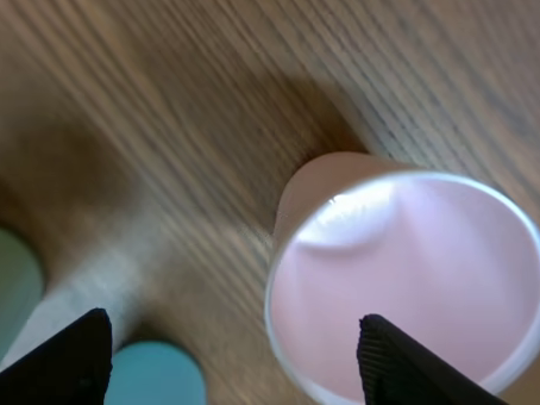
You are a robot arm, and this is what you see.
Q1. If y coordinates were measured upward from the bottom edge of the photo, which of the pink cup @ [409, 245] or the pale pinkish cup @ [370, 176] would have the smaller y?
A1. the pink cup

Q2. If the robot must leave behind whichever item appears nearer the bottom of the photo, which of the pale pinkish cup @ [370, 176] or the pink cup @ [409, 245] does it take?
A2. the pale pinkish cup

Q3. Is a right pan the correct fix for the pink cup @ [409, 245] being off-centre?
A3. yes

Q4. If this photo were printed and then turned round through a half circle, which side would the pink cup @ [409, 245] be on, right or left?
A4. left

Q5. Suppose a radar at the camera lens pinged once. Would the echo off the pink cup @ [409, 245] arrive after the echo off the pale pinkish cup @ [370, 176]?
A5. yes

